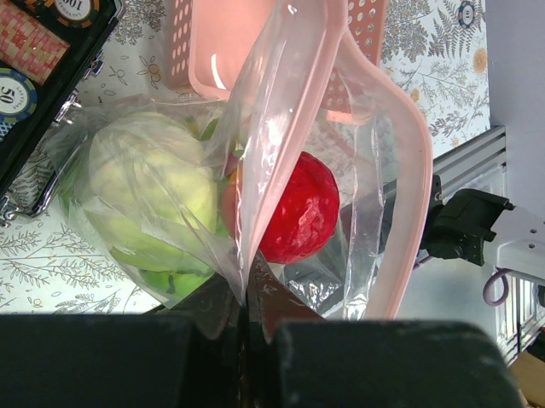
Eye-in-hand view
The spot at (47, 233) appears at a camera distance of 31.7 centimetres.
The z-distance from the camera to the spot at (481, 318) is 79.0 centimetres.
Taking depth into account, the spot at (425, 291) and the spot at (53, 72) are 63.7 centimetres apart.
Between the spot at (136, 89) and the spot at (117, 154), the nearer to the camera turns out to be the spot at (117, 154).
The real-world distance between the spot at (47, 233) and the spot at (481, 318) is approximately 82.6 centimetres.
